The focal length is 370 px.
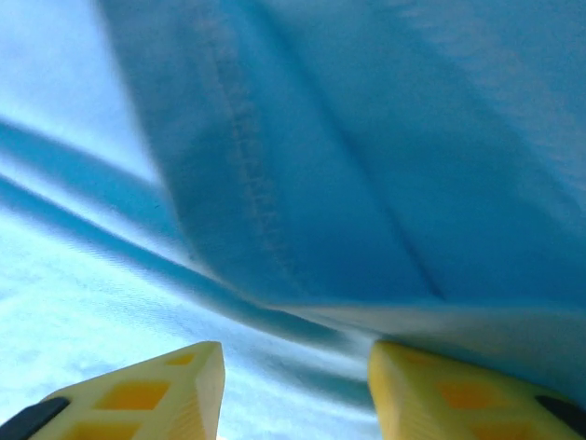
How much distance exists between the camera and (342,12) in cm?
6.8

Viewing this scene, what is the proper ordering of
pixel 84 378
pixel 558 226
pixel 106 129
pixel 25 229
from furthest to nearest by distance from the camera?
pixel 84 378 > pixel 25 229 > pixel 106 129 > pixel 558 226

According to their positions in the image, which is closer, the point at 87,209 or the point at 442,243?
the point at 442,243

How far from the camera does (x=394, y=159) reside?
0.235ft

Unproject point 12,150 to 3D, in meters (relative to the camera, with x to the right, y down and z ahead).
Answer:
(-0.088, -0.022, 0.114)

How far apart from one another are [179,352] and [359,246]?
0.154 feet

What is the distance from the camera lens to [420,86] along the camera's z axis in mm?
66

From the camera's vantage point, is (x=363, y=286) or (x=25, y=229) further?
(x=25, y=229)

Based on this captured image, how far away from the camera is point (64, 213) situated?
0.115 metres

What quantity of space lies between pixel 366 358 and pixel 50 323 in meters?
0.131

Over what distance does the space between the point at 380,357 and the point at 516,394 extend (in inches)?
1.17

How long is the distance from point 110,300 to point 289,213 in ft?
0.256

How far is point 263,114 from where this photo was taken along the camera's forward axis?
7.9cm

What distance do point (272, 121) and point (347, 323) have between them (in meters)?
0.048

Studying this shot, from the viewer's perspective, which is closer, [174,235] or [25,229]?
[174,235]

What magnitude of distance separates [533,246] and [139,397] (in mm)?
80

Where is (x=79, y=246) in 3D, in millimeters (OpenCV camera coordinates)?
(-69, 9, 116)

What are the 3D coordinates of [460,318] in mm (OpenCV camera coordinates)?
(34, 20, 73)

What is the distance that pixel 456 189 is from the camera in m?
0.068

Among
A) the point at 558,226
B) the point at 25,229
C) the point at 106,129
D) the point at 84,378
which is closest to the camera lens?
the point at 558,226

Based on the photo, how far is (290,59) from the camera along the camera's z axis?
0.074 meters

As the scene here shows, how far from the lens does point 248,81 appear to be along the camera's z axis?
0.078 meters

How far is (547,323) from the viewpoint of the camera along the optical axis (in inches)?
2.60
